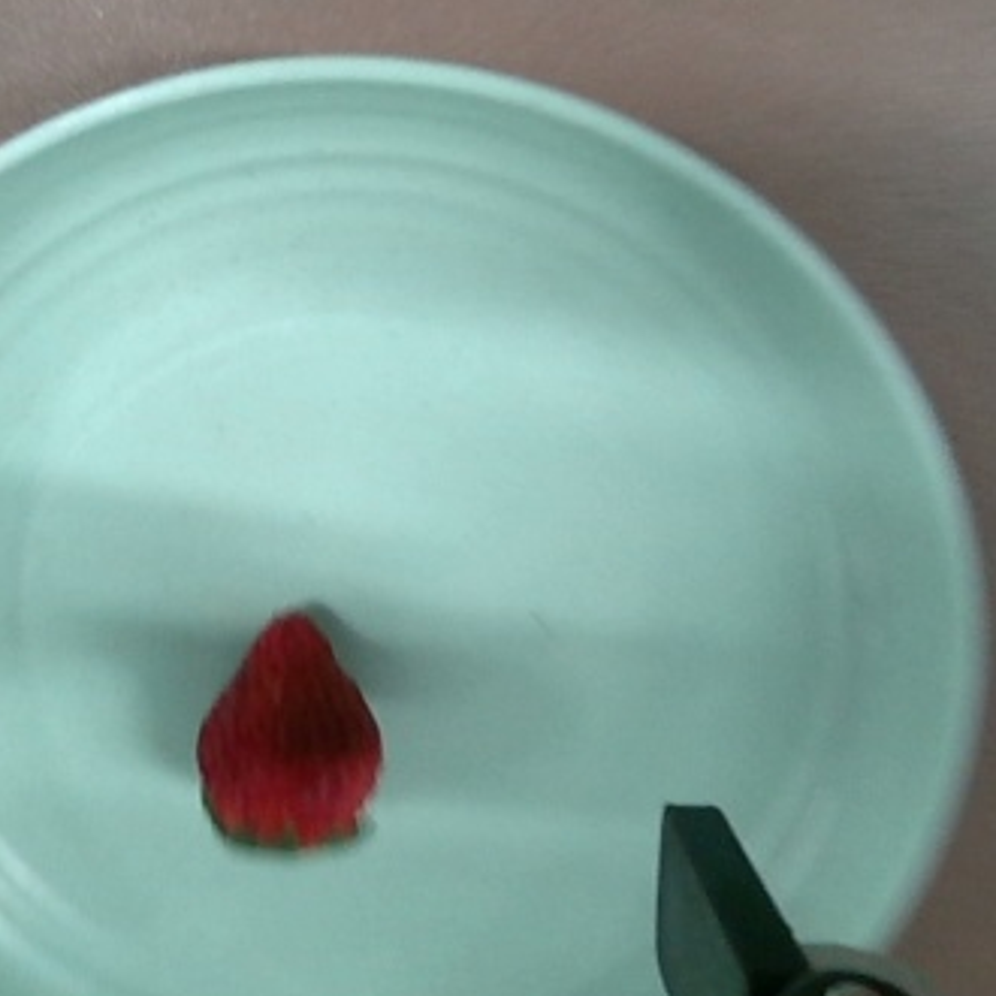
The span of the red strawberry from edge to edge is 0.03 m.
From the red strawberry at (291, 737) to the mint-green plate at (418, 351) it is 0.07 m.
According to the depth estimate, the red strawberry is 0.19 m from the camera.
